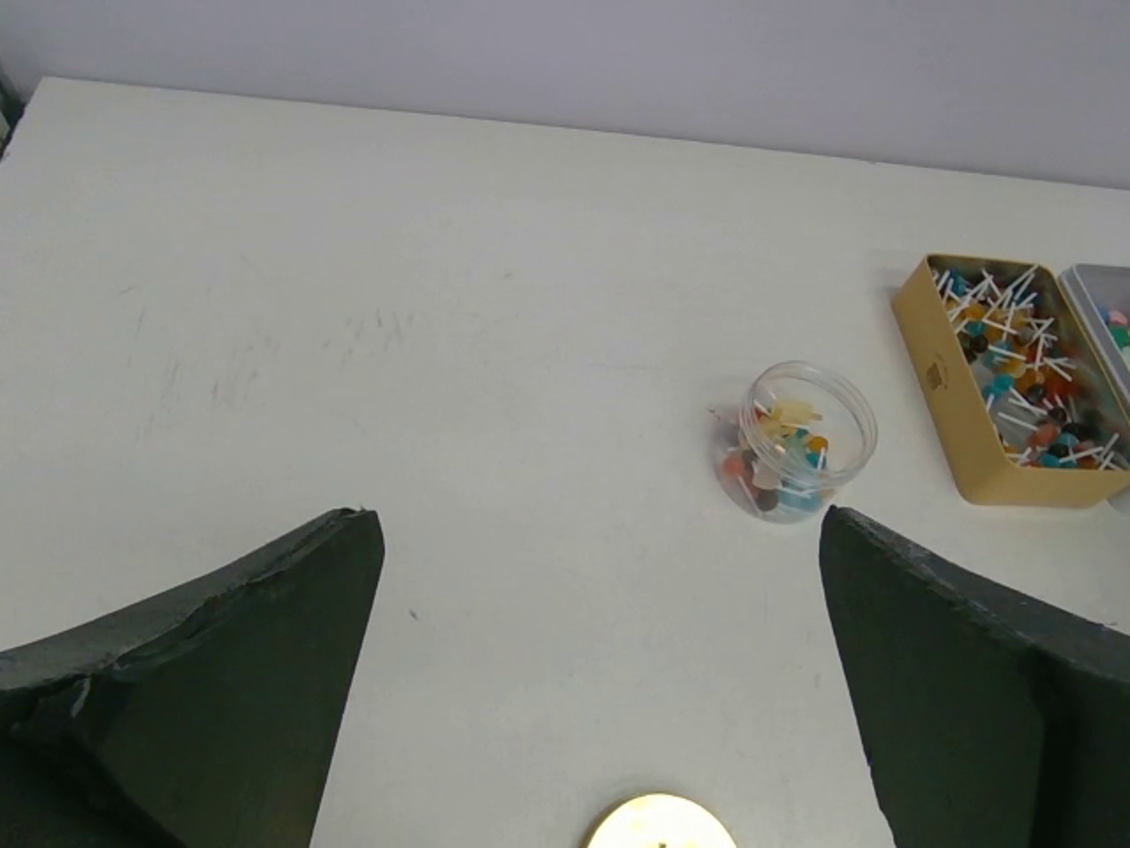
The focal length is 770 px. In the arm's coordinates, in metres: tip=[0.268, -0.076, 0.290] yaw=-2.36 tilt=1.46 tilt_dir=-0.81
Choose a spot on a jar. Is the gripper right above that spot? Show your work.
Jar: pixel (798, 449)
Spot straight below the gripper: (489, 770)
Gap right in the picture: about 0.168 m
Gap up in the picture: about 0.179 m
Picture right, in the arm's axes = (cos(yaw), sin(yaw)) = (cos(-2.36), sin(-2.36)) = (-0.710, -0.704)
Picture up, in the arm's axes = (-sin(yaw), cos(yaw)) = (0.704, -0.710)
Move = gap right * picture right + gap up * picture up = 0.168 * (-0.710, -0.704) + 0.179 * (0.704, -0.710) = (0.007, -0.245) m
Target = tip + move = (0.268, -0.076) + (0.007, -0.245) = (0.275, -0.321) m
Distance to move = sqrt(0.007^2 + (-0.245)^2) = 0.245 m
Lined up (within 0.02 m)? 0.245 >= 0.02, so no
